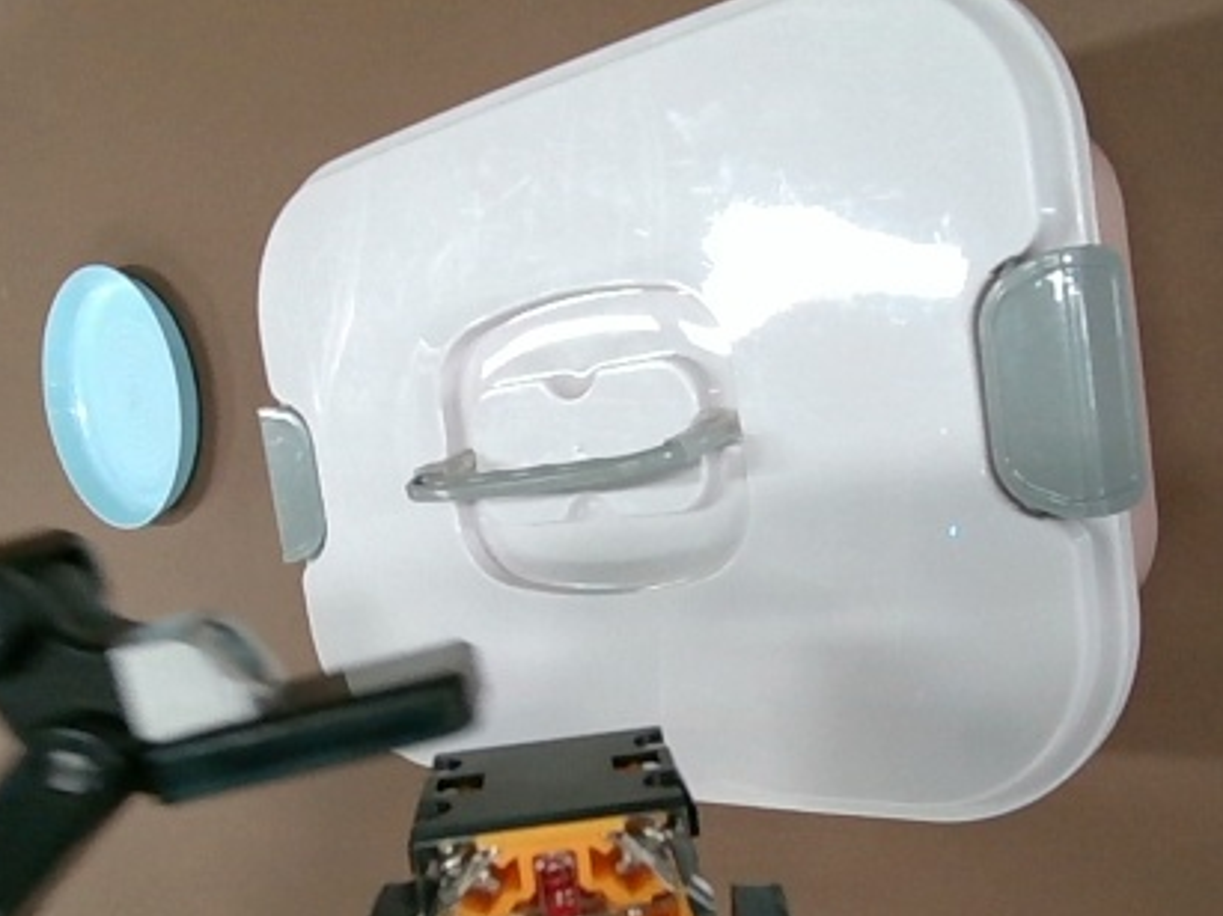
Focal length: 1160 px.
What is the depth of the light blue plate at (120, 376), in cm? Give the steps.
Real size ≈ 18.1 cm
Edge pixels: (120, 272), (120, 527)
Size in pixels = 527 − 272 = 255 px
Depth = focal length × real size ÷ size in pixels = 1160 × 18.1 ÷ 255 = 82.3 cm
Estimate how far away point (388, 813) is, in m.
0.722
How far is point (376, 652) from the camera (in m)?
0.456
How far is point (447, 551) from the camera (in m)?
0.422
